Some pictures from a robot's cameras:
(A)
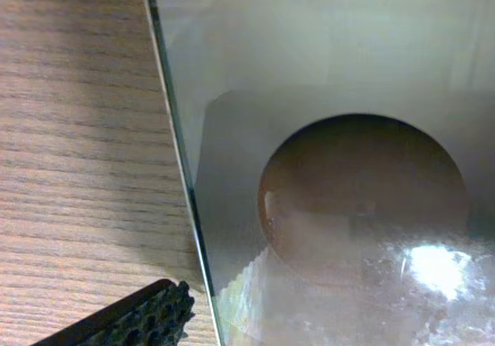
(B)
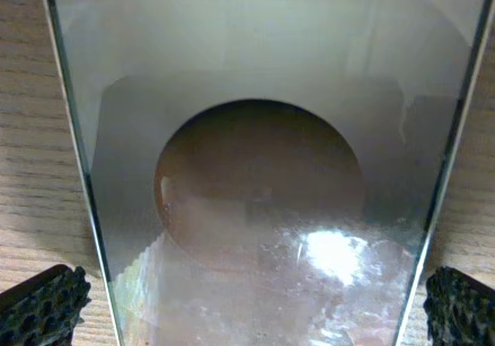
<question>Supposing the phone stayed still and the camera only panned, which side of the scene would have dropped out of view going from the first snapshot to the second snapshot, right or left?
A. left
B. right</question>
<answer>A. left</answer>
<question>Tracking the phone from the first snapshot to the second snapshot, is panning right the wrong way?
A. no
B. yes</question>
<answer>B. yes</answer>
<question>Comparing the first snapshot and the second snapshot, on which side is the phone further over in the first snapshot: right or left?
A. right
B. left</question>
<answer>A. right</answer>
